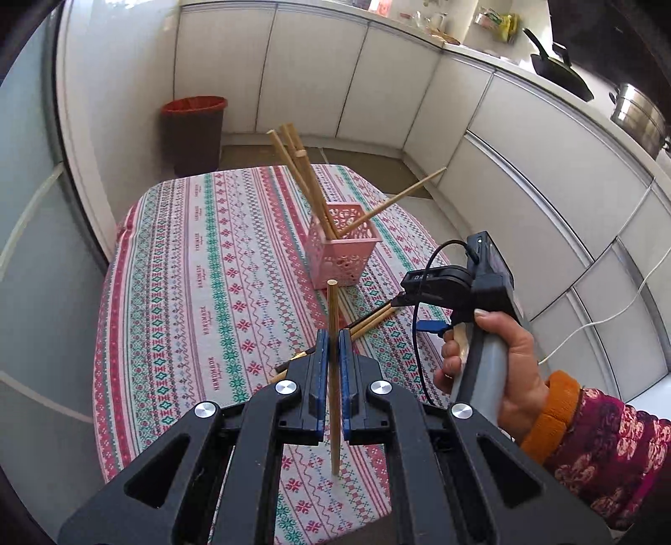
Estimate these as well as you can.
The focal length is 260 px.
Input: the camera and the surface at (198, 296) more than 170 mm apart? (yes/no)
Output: yes
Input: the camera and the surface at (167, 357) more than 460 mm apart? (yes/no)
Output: no
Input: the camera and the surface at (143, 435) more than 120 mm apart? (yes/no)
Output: yes
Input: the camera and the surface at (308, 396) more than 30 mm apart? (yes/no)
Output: yes
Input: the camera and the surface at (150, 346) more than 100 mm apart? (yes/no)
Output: yes
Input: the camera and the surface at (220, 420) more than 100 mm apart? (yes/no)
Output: no
